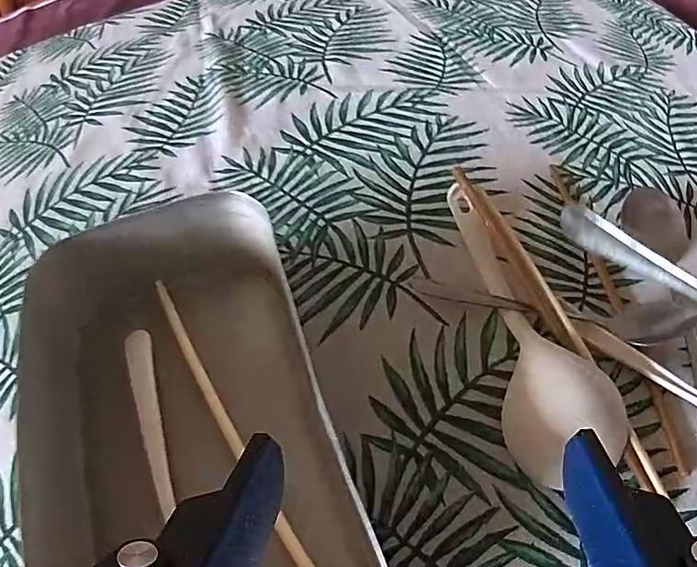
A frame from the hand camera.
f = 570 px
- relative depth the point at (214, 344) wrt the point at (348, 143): -0.096 m
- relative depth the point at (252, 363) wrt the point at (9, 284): -0.047 m
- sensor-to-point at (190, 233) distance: 0.270 m
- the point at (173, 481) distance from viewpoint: 0.227 m
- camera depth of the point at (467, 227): 0.311 m
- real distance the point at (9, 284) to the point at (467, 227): 0.282 m
